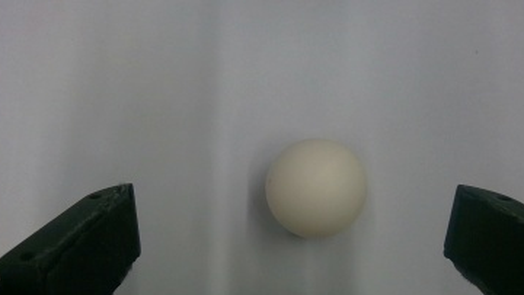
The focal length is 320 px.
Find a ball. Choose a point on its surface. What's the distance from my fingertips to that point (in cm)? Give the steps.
Where the fingertips would meet: at (292, 192), depth ≈ 11.2 cm
Ball: at (318, 188), depth ≈ 11.0 cm
Ahead = object depth - fingertip depth = 11.0 - 11.2 = -0.2 cm
Right of the fingertips ≈ 0.9 cm
Down from the fingertips ≈ -0.2 cm
Straight-line distance = sqrt(ahead^2 + right^2 + down^2) = sqrt((-0.2)^2 + 0.9^2 + (-0.2)^2) = 0.9 cm
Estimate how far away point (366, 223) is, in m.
0.144
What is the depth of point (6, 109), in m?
0.162
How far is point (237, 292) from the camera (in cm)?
14.3
